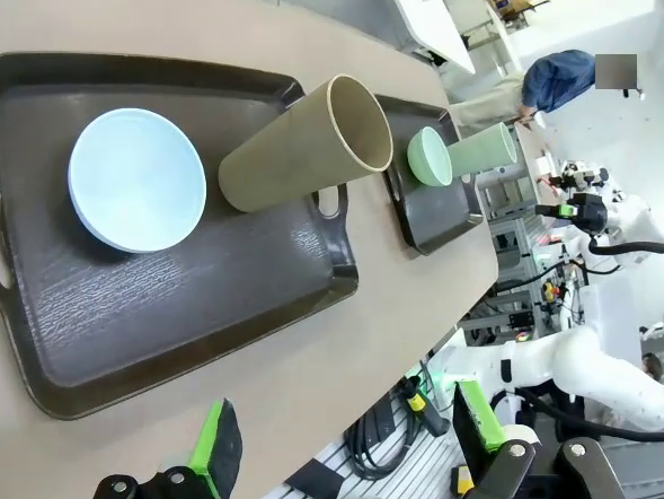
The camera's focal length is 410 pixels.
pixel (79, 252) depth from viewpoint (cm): 27.8
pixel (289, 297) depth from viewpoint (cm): 47.6
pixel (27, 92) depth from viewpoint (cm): 25.2
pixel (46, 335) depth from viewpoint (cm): 24.0
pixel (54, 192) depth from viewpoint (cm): 26.8
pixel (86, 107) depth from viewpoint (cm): 29.8
